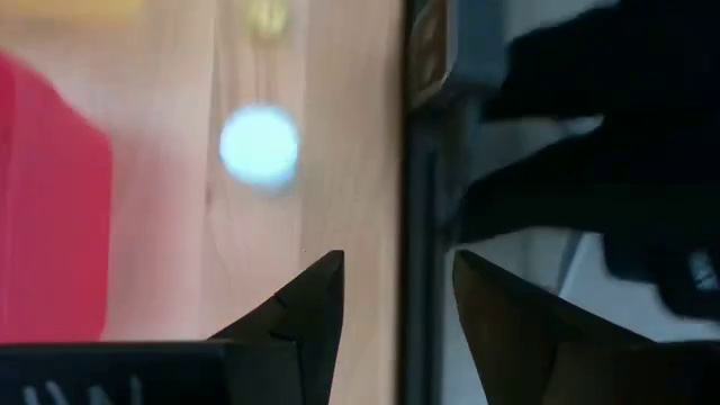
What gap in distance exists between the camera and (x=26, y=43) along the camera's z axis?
16.9 cm

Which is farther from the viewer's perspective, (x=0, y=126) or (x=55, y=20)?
(x=55, y=20)

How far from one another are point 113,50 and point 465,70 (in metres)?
0.167

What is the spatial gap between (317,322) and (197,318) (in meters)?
0.131

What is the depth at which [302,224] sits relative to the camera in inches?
7.36

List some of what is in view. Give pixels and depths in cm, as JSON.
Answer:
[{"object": "white cap", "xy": [259, 143], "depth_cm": 17.9}, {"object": "dark metal rail", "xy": [422, 169], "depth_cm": 19.5}]

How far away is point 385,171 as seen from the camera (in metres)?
0.195

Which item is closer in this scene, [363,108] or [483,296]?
[483,296]

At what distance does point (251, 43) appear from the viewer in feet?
0.610

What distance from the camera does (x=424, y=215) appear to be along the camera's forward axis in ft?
0.642

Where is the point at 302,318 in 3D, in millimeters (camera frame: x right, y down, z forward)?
(-11, 20, 65)

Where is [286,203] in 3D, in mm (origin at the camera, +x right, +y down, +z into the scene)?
(-39, -2, 186)

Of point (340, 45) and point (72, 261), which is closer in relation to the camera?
point (72, 261)

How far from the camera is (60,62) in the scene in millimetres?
171

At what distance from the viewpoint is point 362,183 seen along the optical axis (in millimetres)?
193

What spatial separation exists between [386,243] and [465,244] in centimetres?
4.3

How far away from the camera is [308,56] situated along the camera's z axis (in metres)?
0.191

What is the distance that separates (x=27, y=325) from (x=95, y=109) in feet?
0.342
